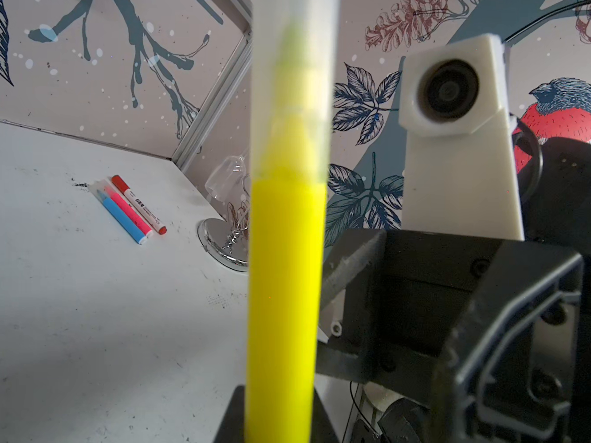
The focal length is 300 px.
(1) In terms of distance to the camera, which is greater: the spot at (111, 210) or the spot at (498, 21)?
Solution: The spot at (498, 21).
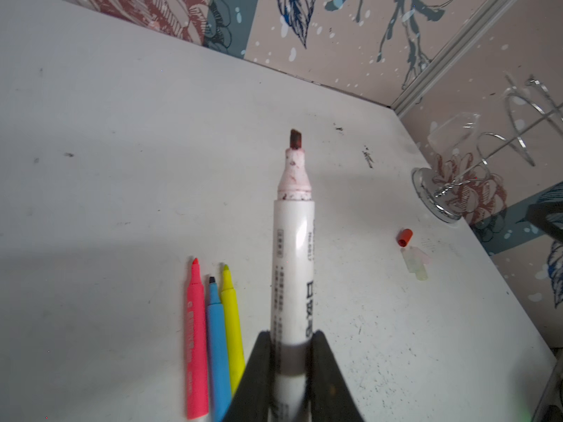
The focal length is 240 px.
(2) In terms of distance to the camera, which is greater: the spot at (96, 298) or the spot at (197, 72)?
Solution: The spot at (197, 72).
